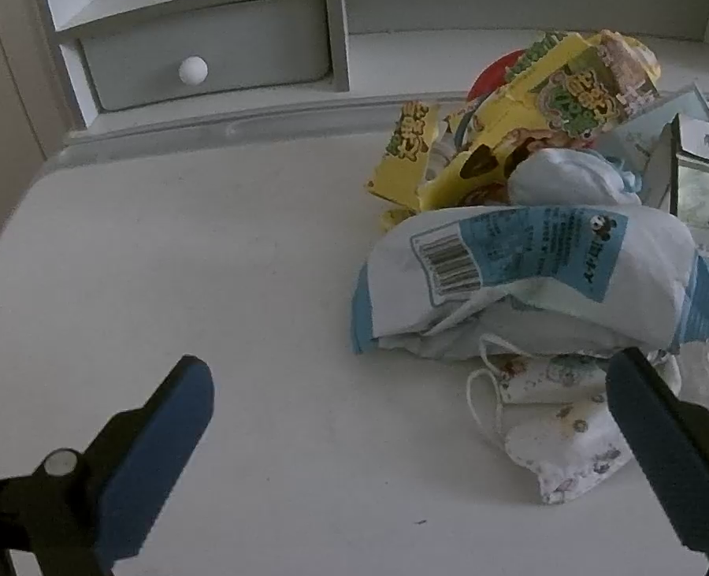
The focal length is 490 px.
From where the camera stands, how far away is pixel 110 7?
328 millimetres

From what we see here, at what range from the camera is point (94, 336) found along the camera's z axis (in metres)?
0.236

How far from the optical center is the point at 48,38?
31.7 centimetres

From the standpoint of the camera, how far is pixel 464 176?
21.6 centimetres

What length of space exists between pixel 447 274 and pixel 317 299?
78 millimetres

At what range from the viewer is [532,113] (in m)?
0.195

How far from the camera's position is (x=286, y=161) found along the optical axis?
1.053 ft

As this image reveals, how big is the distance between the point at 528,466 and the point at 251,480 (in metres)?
0.108

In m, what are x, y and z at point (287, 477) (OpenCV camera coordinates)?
(-0.028, 0.076, 0.183)

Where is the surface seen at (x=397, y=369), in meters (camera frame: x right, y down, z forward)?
(0.018, 0.036, 0.211)

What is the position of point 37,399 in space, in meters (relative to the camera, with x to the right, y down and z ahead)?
(-0.168, 0.064, 0.211)

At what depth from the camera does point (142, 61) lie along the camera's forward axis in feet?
1.185

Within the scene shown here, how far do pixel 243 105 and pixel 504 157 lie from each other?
0.250 meters

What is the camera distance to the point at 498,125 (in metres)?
0.198

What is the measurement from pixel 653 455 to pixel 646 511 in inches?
4.21

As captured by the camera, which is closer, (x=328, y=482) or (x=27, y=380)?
(x=328, y=482)

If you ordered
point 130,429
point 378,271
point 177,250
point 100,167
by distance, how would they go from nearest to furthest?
1. point 130,429
2. point 378,271
3. point 177,250
4. point 100,167

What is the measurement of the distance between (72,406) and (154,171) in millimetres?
188

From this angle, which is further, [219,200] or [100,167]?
[100,167]

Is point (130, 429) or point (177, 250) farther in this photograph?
point (177, 250)

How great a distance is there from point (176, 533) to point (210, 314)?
0.111 metres

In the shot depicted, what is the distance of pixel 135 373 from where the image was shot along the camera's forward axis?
220 millimetres

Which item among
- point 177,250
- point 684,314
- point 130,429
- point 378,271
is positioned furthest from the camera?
point 177,250
